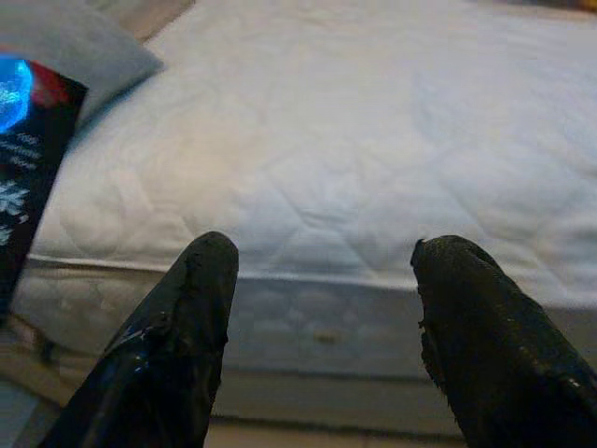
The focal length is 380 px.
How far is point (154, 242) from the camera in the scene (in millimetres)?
461

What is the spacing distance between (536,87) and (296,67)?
362 millimetres

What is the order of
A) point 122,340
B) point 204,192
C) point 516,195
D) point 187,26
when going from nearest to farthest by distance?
point 122,340, point 516,195, point 204,192, point 187,26

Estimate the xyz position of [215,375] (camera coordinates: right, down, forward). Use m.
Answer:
(-0.017, 0.031, 0.077)

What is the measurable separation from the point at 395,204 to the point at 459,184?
0.068m

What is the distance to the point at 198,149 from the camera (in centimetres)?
50.8

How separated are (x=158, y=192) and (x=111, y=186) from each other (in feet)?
0.253

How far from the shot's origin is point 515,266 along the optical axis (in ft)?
1.218

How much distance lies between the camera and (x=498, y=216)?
14.65 inches

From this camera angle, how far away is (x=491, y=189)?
0.380 m

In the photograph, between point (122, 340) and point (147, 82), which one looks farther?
point (147, 82)

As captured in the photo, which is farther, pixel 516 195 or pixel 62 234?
pixel 62 234

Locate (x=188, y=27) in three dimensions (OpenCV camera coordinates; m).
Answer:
(-0.278, -0.496, 0.961)

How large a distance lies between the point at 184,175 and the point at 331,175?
0.190 m

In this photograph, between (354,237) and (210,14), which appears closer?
(354,237)

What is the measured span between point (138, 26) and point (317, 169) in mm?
794

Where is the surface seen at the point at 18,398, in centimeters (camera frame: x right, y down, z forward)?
(-61.4, 38.5, 83.5)

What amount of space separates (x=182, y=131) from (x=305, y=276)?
28.9 centimetres

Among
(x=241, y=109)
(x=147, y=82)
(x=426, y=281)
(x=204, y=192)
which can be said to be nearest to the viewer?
(x=426, y=281)

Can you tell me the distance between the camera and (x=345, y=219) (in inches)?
15.88

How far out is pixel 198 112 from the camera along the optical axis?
0.585 meters

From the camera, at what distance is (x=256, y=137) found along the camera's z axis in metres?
0.502

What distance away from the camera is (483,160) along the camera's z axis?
397mm
